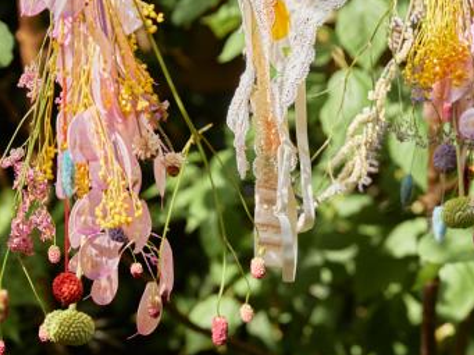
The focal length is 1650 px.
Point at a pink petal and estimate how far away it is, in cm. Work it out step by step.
Position in the image: (166, 270)
Opposite edges: (164, 237), (166, 301)
Apparent span = sqrt((166 - 164)**2 + (301 - 237)**2) = 64 px
True span ~ 4.7 cm
Depth = focal length * true span / apparent span = 1650 * 4.7 / 64 = 121.2 cm
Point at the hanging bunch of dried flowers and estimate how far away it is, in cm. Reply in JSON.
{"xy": [446, 31], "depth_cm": 126.3}
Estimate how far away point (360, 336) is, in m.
2.01
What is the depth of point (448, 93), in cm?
127.4
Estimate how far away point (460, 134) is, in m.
1.26
